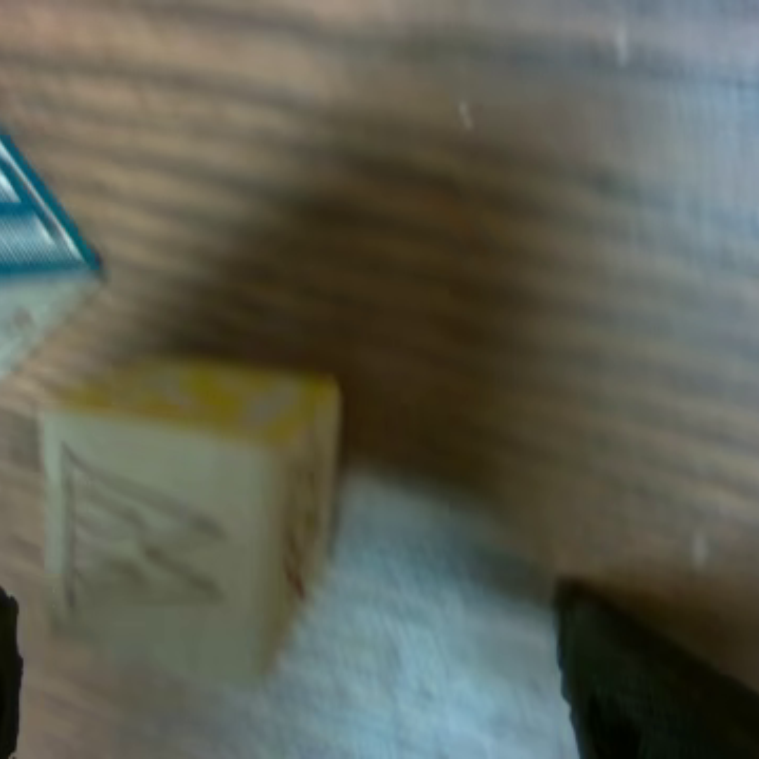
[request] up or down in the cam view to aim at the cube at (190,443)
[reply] Up.
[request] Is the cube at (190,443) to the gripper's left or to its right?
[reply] Left.
